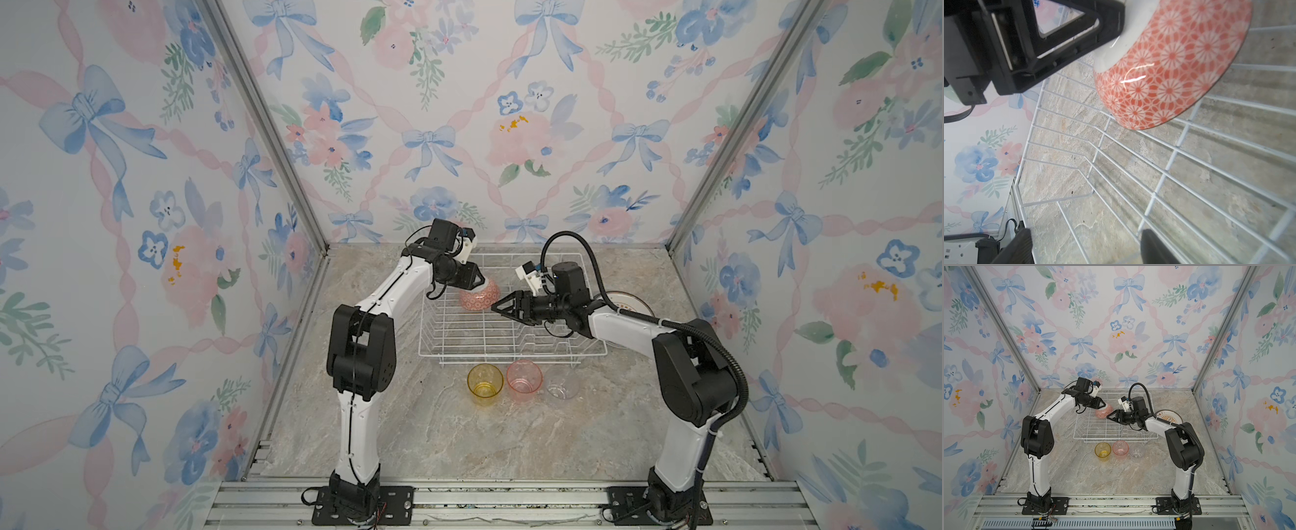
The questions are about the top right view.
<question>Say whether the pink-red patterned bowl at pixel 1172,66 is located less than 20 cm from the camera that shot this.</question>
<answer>Yes.</answer>
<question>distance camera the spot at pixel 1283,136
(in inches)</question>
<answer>The spot at pixel 1283,136 has a depth from the camera of 6.1 in.</answer>
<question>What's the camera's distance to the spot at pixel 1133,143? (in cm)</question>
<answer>From the lens, the spot at pixel 1133,143 is about 24.8 cm away.</answer>
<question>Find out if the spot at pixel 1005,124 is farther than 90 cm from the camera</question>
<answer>No.</answer>
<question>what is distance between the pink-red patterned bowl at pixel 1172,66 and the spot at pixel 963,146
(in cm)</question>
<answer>The 3D distance between the pink-red patterned bowl at pixel 1172,66 and the spot at pixel 963,146 comes to 66.9 cm.</answer>
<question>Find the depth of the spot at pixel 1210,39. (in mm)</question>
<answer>Along the camera's viewing axis, the spot at pixel 1210,39 is 103 mm out.</answer>
